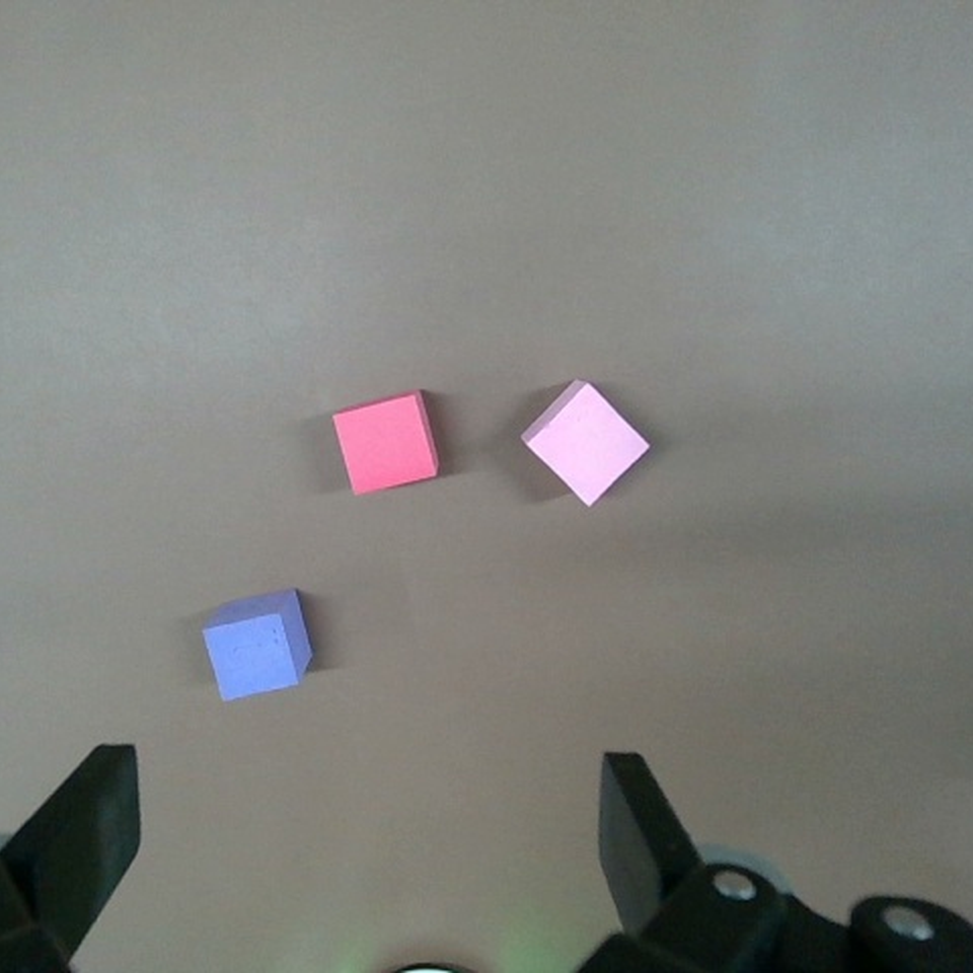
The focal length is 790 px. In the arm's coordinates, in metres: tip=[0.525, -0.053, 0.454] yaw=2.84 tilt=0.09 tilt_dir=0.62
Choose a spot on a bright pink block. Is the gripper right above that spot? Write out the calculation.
Bright pink block: at (388, 446)
Going straight down, the gripper lands at: (438, 482)
Gap right in the image ≈ -0.033 m
Gap up in the image ≈ 0.034 m
Image right, in the arm's axes = (cos(yaw), sin(yaw)) = (cos(2.84), sin(2.84)) = (-0.955, 0.297)
Image up, in the arm's axes = (-sin(yaw), cos(yaw)) = (-0.297, -0.955)
Move = gap right * image right + gap up * image up = -0.033 * (-0.955, 0.297) + 0.034 * (-0.297, -0.955) = (0.021, -0.042) m
New position = tip + move = (0.525, -0.053) + (0.021, -0.042) = (0.546, -0.095) m
Length of the move = sqrt(0.021^2 + (-0.042)^2) = 0.047 m
Lined up (within 0.02 m)? 0.047 >= 0.02, so no
